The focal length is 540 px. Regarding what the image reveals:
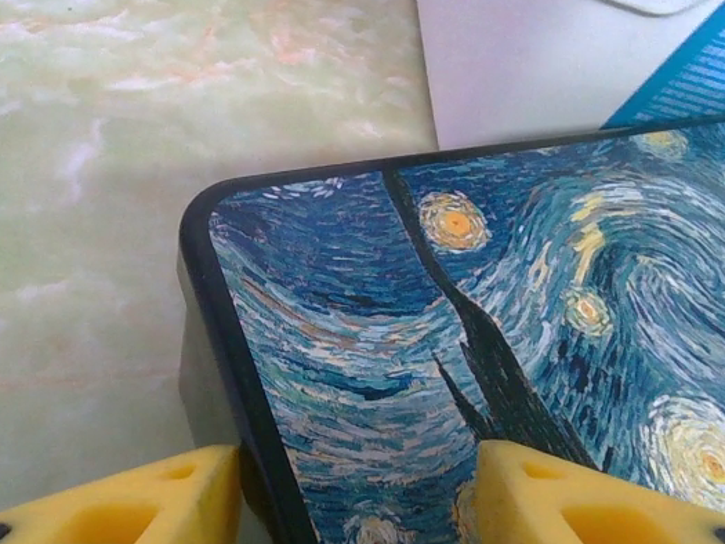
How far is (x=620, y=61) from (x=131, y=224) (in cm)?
17.9

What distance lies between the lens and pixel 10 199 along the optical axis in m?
0.18

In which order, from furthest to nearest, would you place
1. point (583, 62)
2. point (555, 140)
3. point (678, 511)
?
point (583, 62)
point (555, 140)
point (678, 511)

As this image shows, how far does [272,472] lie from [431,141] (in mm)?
213

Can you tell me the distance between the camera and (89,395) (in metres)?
0.16

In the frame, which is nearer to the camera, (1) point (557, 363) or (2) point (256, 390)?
(2) point (256, 390)

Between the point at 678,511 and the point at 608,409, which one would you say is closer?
the point at 678,511

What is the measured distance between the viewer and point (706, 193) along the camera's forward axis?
0.16 metres

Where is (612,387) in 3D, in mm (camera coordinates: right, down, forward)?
(53, 24, 116)

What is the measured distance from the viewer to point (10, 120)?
0.20m

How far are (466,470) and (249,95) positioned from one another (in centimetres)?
20.1

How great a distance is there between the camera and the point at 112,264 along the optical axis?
7.22 inches

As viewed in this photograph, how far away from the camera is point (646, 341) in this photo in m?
0.13

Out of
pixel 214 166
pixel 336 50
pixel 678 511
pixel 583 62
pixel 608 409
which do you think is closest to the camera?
pixel 678 511

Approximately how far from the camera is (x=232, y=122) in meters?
0.23

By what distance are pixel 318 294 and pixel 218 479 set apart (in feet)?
0.12

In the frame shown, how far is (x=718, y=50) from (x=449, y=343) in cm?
14.7

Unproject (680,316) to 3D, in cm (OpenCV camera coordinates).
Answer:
(7.7, 1.1, 13.3)

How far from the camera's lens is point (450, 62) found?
0.25 metres

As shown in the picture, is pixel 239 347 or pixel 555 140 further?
pixel 555 140

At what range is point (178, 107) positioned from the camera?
22.9cm

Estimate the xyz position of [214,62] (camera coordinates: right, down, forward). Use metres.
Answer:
(-0.069, -0.098, 0.251)

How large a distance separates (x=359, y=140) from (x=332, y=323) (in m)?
0.17
